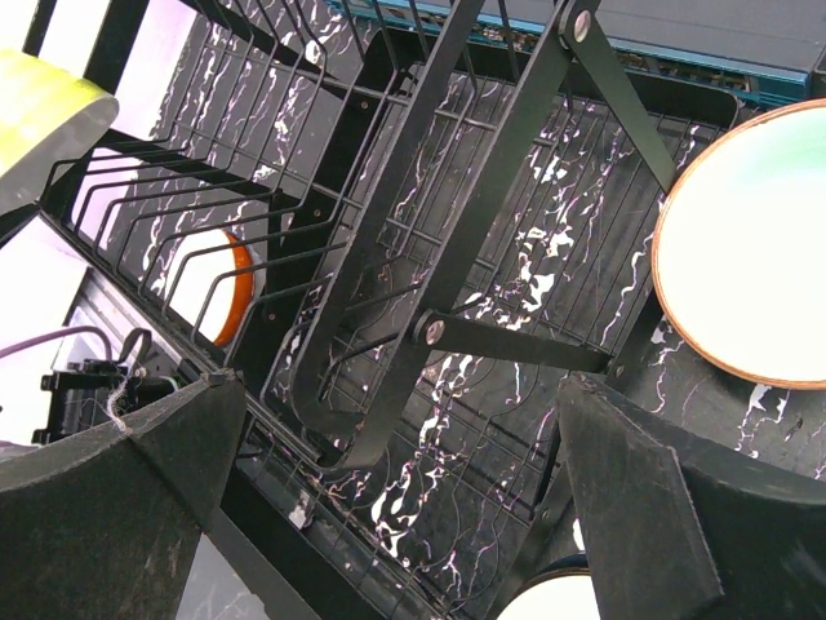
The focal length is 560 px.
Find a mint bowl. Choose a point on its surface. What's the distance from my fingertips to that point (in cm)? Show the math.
Where the fingertips would meet: pixel (397, 382), depth ≈ 14.9 cm
Mint bowl: pixel (821, 246), depth ≈ 22.8 cm
Forward = object depth - fingertip depth = 22.8 - 14.9 = 7.9 cm
Right of the fingertips ≈ 17.0 cm
Down from the fingertips ≈ -4.6 cm
Distance = √(forward² + right² + down²) = √(7.9² + 17.0² + (-4.6)²) = 19.3 cm
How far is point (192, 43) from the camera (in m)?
0.720
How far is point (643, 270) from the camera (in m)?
0.366
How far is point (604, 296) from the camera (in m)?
0.376
